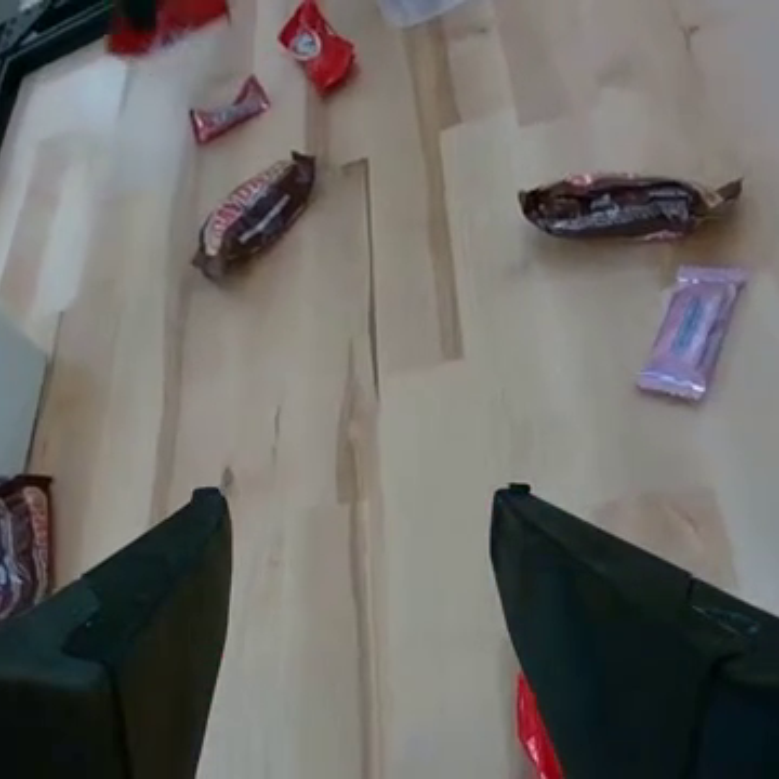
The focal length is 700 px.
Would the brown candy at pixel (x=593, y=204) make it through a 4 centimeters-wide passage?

Yes.

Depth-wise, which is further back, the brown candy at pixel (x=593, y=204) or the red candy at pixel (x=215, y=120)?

It would be the red candy.

